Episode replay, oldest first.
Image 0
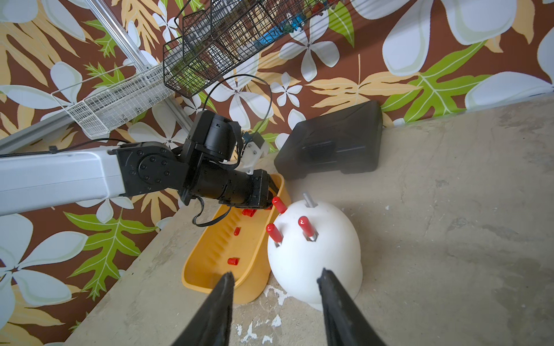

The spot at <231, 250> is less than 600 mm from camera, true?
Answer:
yes
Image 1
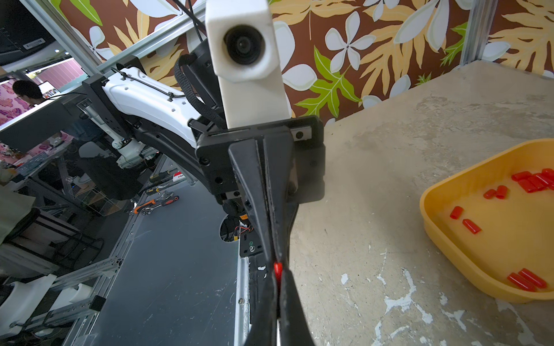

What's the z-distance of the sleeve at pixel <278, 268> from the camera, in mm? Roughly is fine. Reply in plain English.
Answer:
It's roughly 91 mm from the lens.
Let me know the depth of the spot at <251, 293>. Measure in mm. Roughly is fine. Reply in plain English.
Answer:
The camera is 396 mm from the spot at <251, 293>.
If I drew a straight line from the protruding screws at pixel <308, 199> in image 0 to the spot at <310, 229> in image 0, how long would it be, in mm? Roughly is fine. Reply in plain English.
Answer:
Somewhere around 42 mm.
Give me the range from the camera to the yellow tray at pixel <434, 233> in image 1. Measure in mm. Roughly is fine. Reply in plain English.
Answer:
292 mm.
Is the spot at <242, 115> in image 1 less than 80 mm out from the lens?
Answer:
no
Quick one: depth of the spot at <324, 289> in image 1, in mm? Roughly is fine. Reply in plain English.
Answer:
Somewhere near 350 mm.
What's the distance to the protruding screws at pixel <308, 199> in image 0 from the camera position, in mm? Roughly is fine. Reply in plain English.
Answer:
Depth: 234 mm.
